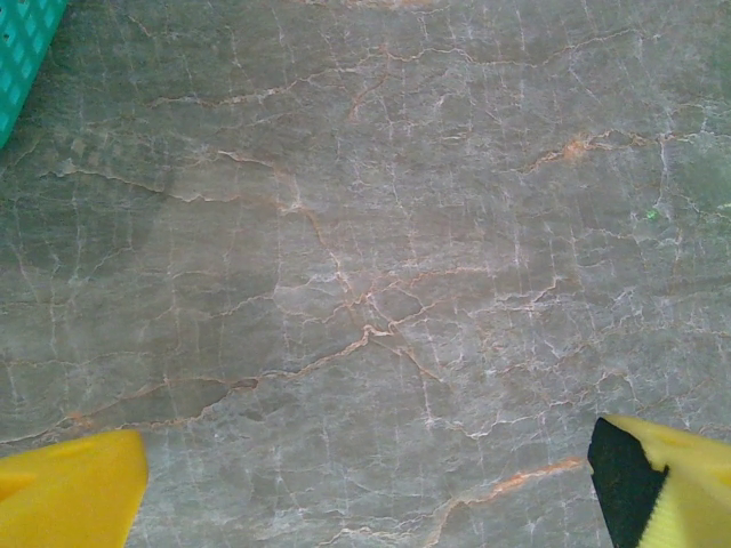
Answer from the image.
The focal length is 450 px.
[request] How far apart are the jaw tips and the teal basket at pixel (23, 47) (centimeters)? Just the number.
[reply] 17.5
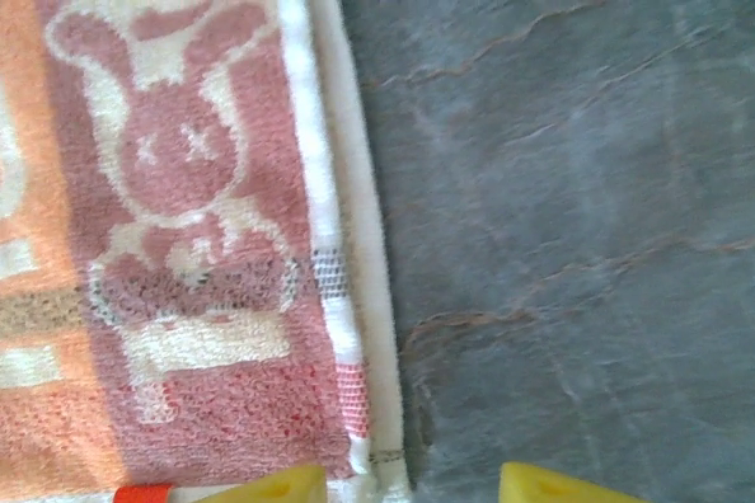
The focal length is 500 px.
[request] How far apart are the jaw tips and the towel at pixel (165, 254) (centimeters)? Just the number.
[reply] 7.7
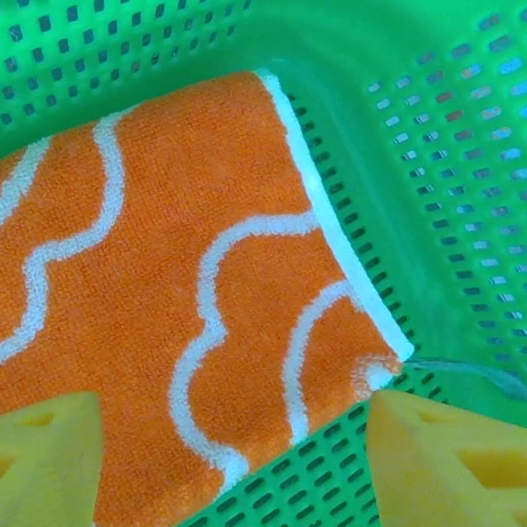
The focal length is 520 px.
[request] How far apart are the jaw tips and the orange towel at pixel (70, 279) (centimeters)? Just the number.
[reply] 8.0
